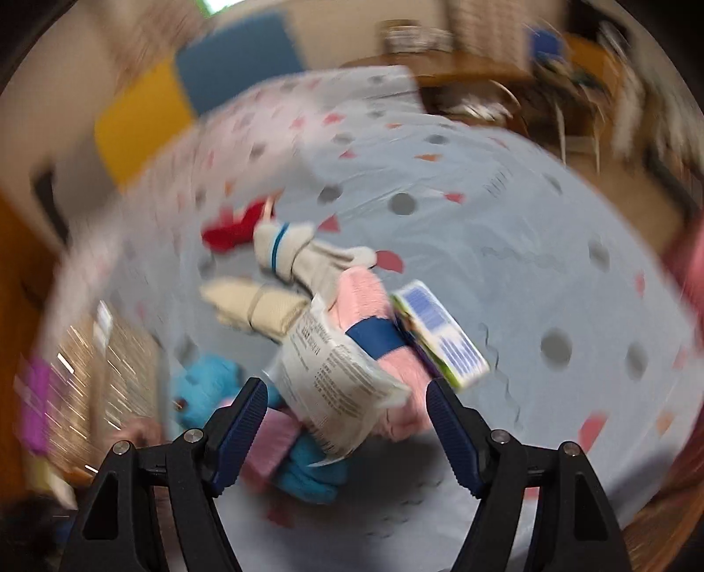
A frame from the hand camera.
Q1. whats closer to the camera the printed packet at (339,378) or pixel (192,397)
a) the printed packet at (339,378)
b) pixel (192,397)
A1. a

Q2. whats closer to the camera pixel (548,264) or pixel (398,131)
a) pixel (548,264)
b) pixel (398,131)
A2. a

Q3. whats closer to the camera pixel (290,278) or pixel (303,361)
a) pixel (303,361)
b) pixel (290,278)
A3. a

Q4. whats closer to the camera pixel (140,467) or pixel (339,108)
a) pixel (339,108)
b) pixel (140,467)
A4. b

